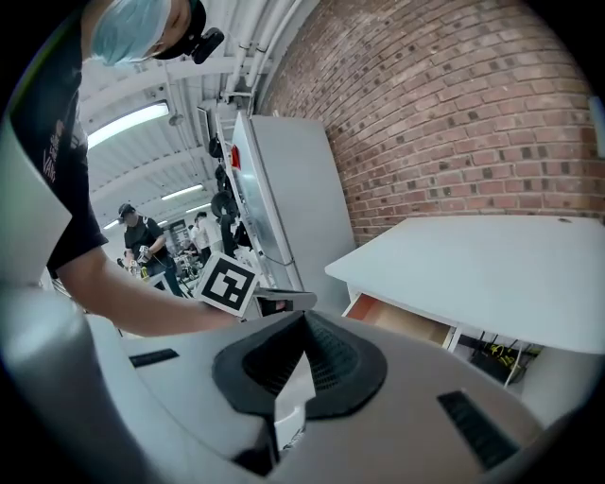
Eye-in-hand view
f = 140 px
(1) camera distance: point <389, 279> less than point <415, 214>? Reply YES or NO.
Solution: YES.
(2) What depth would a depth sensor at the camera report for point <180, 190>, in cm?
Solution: 311.1 cm.
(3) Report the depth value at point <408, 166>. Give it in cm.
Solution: 57.8 cm.
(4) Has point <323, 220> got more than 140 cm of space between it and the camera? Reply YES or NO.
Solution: NO.
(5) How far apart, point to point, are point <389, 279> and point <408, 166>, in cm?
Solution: 63.9 cm.
